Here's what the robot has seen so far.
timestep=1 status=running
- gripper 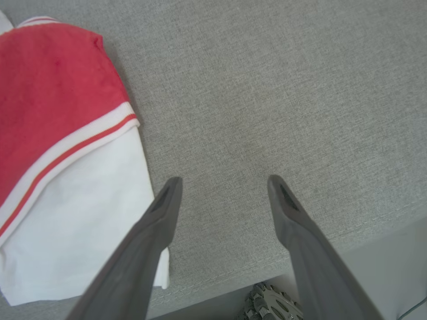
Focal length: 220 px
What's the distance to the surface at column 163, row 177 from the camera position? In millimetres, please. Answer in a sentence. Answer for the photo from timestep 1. The z-distance from the camera to the surface at column 163, row 177 is 162 mm.
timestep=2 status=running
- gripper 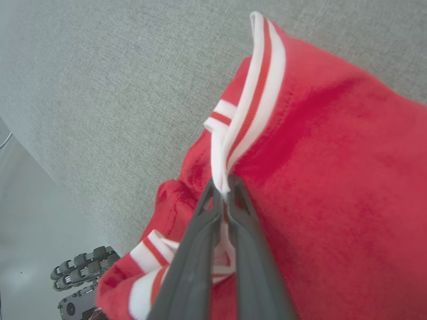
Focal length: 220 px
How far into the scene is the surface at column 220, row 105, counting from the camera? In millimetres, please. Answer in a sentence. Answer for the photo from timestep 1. Measured from the camera, the surface at column 220, row 105 is 161 mm away.
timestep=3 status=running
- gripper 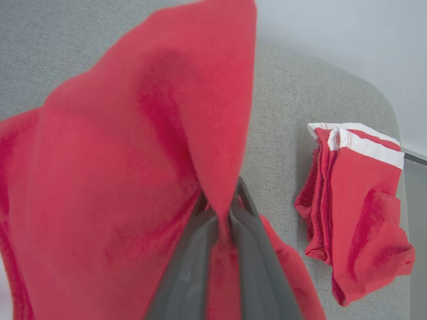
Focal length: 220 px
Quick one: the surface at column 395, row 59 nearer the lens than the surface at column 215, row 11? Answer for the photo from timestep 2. Yes.
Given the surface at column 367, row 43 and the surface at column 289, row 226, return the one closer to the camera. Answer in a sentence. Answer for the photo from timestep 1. Of the two, the surface at column 367, row 43 and the surface at column 289, row 226, the one nearest the camera is the surface at column 289, row 226.
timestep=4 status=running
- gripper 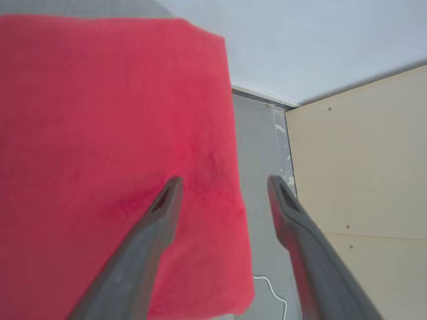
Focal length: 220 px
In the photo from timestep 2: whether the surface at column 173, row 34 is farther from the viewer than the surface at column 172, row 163 Yes.
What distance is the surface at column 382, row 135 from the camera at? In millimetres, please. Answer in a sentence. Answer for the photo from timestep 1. Looking through the camera, the surface at column 382, row 135 is about 149 mm away.
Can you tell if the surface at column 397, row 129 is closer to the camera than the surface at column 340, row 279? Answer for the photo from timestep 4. No.
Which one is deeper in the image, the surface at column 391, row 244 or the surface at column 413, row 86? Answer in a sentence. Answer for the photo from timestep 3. Of the surface at column 413, row 86 and the surface at column 391, row 244, the one farther from the camera is the surface at column 413, row 86.
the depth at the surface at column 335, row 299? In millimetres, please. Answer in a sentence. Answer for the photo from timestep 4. The camera is separated from the surface at column 335, row 299 by 52 mm.
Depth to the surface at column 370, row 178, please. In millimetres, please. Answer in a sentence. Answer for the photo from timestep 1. The depth of the surface at column 370, row 178 is 148 mm.
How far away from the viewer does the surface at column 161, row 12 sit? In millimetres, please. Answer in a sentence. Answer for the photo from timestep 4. The estimated depth of the surface at column 161, row 12 from the camera is 291 mm.
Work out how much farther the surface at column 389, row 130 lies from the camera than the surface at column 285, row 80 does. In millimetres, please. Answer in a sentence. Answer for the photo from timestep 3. Relative to the camera, the surface at column 389, row 130 is deeper than the surface at column 285, row 80 by 45 mm.
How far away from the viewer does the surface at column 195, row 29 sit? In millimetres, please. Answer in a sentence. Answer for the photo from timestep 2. The camera sees the surface at column 195, row 29 at a depth of 177 mm.
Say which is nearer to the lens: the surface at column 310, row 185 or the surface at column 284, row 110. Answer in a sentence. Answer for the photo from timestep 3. Of the surface at column 310, row 185 and the surface at column 284, row 110, the shallower in depth is the surface at column 310, row 185.
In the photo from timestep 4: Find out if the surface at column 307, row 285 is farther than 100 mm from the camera No.
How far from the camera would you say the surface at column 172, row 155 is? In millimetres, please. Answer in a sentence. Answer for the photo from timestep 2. The surface at column 172, row 155 lies at roughly 163 mm from the camera.
